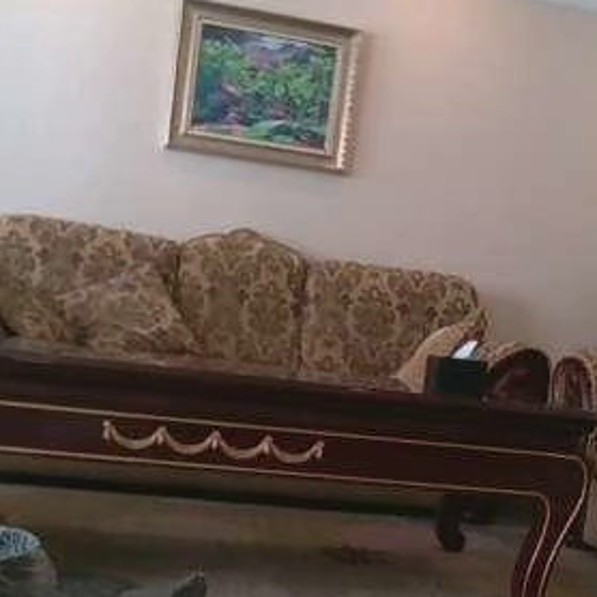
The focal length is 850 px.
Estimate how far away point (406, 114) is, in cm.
386.7
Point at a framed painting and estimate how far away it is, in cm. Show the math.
Position in the image: (263, 80)
Endpoints: (178, 72), (354, 98)
Size in pixels = sqrt((354 - 178)^2 + (98 - 72)^2) = 178 px
Real size: about 78.1 cm
Distance from the camera = focal length * real size / size in pixels = 850 * 78.1 / 178 = 372.9 cm
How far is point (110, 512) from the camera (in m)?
2.582
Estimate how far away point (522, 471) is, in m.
1.886
